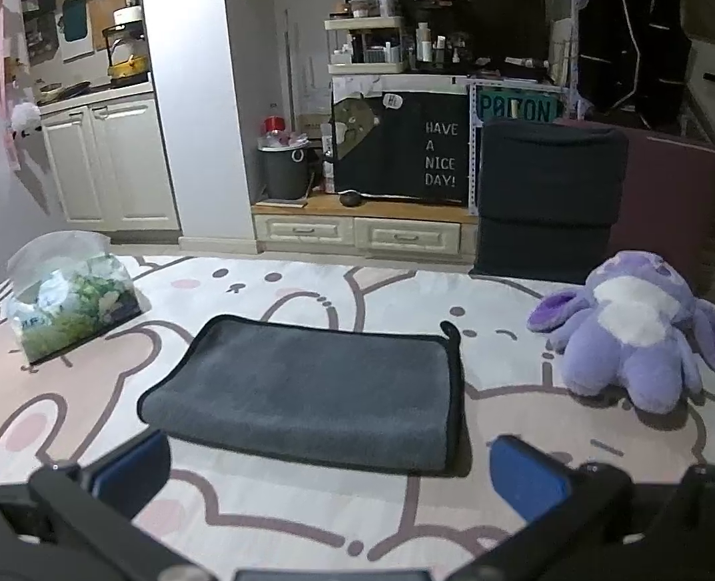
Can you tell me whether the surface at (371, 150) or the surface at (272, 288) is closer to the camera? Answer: Should be the surface at (272, 288).
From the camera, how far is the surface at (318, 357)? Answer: It's about 20.9 inches away.
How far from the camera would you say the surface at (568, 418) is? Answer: Roughly 17.5 inches.
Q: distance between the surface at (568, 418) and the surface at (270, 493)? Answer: They're about 11.5 inches apart.
